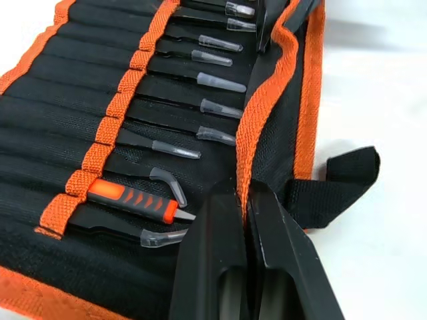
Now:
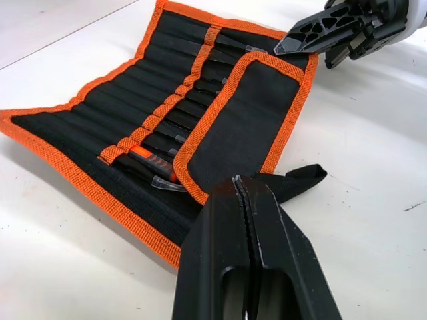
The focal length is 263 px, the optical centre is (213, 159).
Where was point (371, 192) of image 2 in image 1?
[377, 109]
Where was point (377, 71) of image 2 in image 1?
out of view
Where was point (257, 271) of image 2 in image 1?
on the gripper
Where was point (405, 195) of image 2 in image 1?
[416, 98]
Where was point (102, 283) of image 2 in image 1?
out of view
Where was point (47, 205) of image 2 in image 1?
out of view
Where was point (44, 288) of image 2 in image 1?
out of view
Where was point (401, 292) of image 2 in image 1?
out of view
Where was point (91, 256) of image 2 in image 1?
out of view
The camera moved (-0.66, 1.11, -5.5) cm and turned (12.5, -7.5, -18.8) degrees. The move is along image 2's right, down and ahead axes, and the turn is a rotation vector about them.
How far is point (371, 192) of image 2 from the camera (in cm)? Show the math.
Same point in image 1: (377, 109)
Lens distortion: small
Without the rotation = (377, 109) rotated by (-12.5, 7.5, 18.8) degrees = (429, 231)
Shift in x = 429 - 371 = 58 px
Pixels from centre = 429 - 213 = 216 px
Depth = (focal length * move right - pixels from centre * move ahead) / shift = (263 * (-0.66) - 216 * (-5.5)) / 58 = (-173.58 - (-1188)) / 58 = 1014.42 / 58 = 17.5 cm
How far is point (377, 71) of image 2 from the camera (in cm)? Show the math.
Same point in image 1: out of view, so can't triangulate
Depth by eye ~ 27.3 cm
